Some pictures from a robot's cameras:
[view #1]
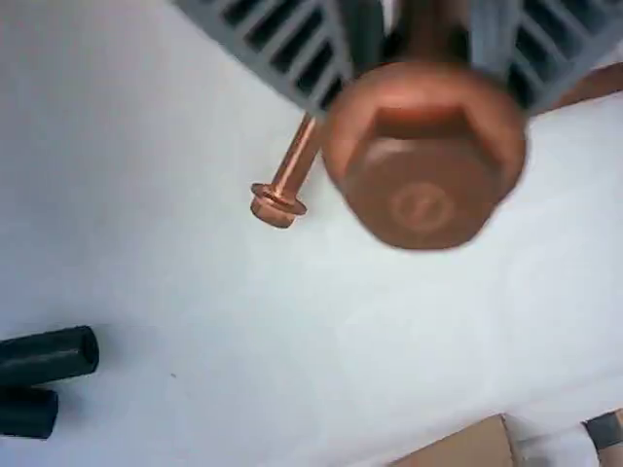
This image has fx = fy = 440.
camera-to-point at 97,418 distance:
28.3 centimetres.
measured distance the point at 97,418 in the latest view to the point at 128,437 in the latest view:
2.3 centimetres.
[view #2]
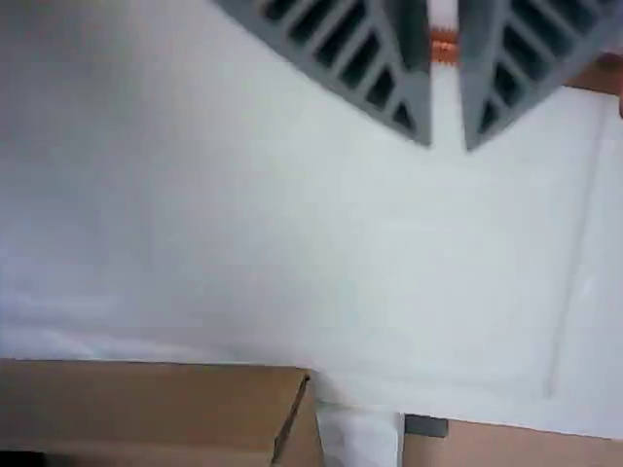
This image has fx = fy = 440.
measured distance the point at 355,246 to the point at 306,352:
5.4 centimetres.
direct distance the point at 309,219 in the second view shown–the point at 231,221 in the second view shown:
3.4 centimetres.
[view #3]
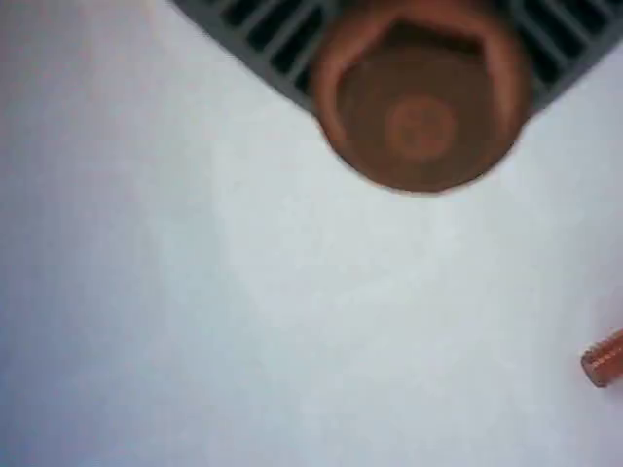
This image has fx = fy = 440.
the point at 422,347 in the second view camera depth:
19.7 centimetres.
